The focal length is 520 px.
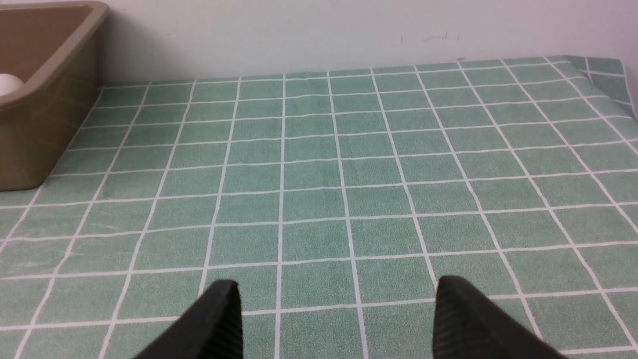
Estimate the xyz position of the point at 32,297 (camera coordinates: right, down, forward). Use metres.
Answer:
(-0.175, 0.072, 0.324)

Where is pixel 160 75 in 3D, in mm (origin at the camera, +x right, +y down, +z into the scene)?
(-172, -113, 573)

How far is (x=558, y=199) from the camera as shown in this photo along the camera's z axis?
380mm

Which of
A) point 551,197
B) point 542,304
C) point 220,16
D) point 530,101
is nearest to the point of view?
point 542,304

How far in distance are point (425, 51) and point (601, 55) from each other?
0.199m

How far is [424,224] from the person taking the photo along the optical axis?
0.363 metres

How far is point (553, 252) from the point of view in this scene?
0.337 m

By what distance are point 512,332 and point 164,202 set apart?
1.117 ft

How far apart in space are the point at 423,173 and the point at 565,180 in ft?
0.346

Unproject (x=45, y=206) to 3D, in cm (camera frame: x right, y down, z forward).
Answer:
(-20.6, 2.0, 39.8)

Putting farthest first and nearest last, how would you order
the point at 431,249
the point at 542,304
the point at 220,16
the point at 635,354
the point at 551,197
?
the point at 220,16, the point at 551,197, the point at 431,249, the point at 542,304, the point at 635,354

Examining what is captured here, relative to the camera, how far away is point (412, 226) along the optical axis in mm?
362

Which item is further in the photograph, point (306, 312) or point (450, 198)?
point (450, 198)

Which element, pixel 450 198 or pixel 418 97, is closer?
pixel 450 198

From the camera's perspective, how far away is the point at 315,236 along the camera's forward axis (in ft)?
1.175

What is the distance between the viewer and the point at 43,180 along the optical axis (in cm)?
42.2

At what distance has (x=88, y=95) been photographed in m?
0.509

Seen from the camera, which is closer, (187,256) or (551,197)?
(187,256)

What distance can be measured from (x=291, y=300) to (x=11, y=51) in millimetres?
408

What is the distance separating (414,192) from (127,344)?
220mm

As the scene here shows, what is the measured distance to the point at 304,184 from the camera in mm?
408

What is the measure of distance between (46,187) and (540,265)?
1.206 ft

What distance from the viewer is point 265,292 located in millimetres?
318
